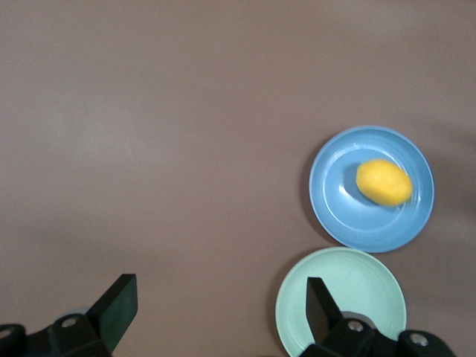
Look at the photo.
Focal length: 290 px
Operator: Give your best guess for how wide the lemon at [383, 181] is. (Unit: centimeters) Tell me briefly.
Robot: Approximately 7.9 centimeters.
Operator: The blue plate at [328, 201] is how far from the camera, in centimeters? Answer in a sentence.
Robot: It's 46.2 centimeters away.
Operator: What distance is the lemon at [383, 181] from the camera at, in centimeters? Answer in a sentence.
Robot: It's roughly 41.6 centimeters from the lens.
